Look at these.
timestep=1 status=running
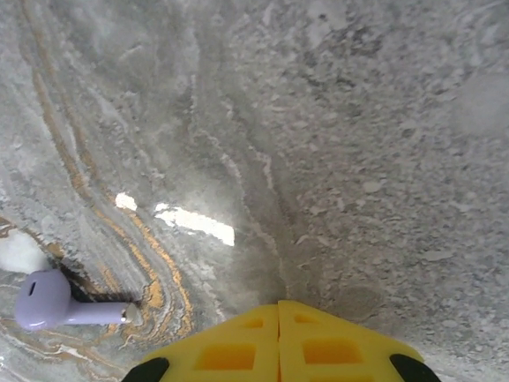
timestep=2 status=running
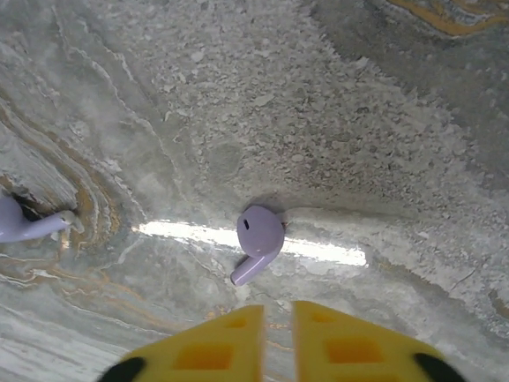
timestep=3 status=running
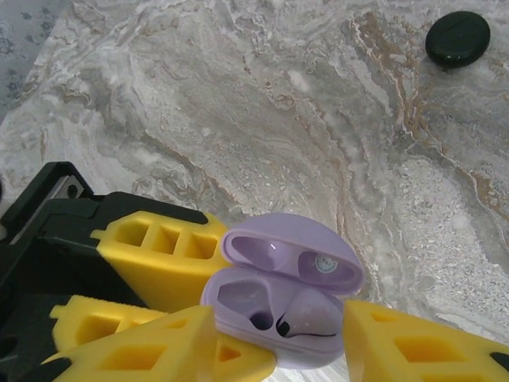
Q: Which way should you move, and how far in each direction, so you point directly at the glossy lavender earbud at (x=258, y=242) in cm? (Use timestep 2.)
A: left: 0.6 cm / up: 0.8 cm
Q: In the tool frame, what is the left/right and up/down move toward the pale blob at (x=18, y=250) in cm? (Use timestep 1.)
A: left: 7.8 cm / up: 1.1 cm
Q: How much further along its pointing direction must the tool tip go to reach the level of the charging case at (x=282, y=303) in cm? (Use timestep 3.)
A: 1.2 cm
